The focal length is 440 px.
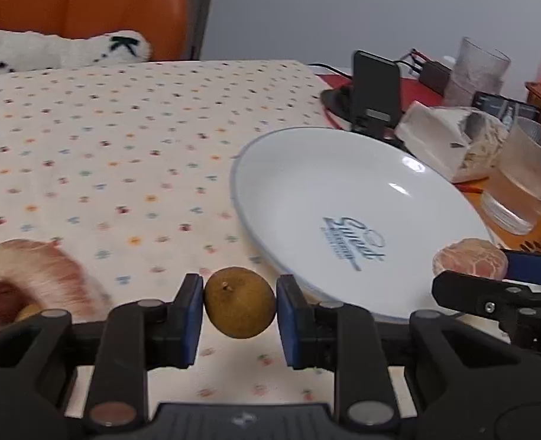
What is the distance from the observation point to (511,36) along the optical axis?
75.3 centimetres

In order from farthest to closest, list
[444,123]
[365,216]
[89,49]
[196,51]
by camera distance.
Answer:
[196,51] → [89,49] → [444,123] → [365,216]

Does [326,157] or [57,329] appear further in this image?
[326,157]

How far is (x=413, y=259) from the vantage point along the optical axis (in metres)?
0.326

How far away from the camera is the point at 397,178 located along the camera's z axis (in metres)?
0.375

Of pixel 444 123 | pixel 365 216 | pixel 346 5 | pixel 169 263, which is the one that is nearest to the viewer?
pixel 169 263

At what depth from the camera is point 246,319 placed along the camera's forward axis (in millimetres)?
146

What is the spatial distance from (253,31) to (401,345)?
1.545m

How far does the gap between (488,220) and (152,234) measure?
327mm

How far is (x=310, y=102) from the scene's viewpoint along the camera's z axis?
0.510m

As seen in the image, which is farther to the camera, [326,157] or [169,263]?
[326,157]

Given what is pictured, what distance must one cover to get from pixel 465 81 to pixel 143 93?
40.8cm

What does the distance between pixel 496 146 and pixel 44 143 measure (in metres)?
0.454

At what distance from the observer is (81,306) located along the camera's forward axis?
0.628 feet

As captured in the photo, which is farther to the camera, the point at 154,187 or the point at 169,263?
the point at 154,187

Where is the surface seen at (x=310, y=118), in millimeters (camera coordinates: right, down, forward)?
(45, -111, 476)

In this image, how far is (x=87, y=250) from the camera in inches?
10.13

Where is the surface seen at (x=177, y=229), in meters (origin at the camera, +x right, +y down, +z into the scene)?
(-0.063, 0.007, 0.294)

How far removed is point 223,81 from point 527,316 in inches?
16.82

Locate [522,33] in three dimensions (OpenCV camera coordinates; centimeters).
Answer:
(52.1, -36.2, 72.8)

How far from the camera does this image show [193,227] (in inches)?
11.74

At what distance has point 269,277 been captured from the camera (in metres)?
0.283

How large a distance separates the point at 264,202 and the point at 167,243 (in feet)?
0.249
